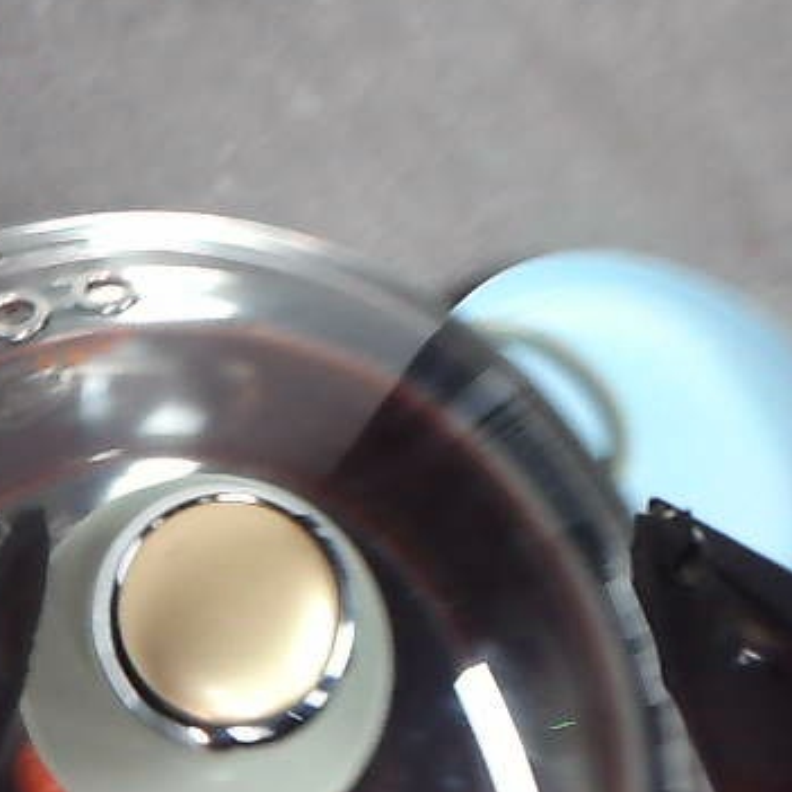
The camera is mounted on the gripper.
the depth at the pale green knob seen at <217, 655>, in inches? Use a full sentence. In this image, the depth of the pale green knob seen at <217, 655> is roughly 7 inches.
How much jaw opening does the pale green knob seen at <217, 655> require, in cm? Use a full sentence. The true width of the pale green knob seen at <217, 655> is 4 centimeters.
